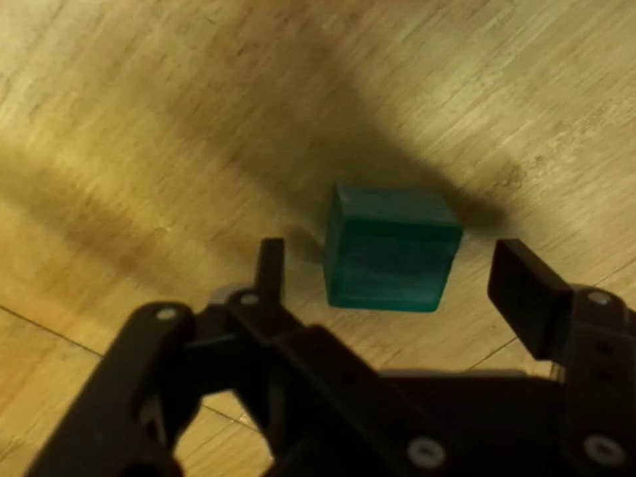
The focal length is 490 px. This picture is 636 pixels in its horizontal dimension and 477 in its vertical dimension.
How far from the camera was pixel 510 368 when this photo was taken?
0.217 metres

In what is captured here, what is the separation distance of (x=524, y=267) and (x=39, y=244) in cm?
16.4

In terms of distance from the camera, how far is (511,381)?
95 mm

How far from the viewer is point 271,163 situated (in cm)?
16.4

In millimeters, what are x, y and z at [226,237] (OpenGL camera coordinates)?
(-34, 0, -177)

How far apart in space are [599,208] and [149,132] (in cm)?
16.1

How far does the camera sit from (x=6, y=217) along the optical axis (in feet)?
0.552

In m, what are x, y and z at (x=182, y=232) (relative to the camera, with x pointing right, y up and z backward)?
(-0.049, 0.002, -0.175)

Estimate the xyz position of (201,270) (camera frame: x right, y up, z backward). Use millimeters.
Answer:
(-45, -12, -184)

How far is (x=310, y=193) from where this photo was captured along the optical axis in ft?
0.560

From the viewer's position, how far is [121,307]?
0.190 meters

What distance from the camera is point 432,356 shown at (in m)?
0.214

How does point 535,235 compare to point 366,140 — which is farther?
point 535,235

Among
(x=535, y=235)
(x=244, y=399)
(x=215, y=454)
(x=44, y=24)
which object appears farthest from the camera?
(x=215, y=454)

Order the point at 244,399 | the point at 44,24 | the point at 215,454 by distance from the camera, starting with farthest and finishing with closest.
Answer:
the point at 215,454 > the point at 44,24 > the point at 244,399

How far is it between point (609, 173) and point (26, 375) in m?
0.244

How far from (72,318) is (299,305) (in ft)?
0.297

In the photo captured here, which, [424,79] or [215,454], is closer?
[424,79]

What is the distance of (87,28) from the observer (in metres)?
0.141

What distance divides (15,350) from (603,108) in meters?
0.239

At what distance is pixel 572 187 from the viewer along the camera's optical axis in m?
0.176

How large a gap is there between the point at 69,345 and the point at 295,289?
97 millimetres

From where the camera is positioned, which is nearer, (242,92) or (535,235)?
(242,92)
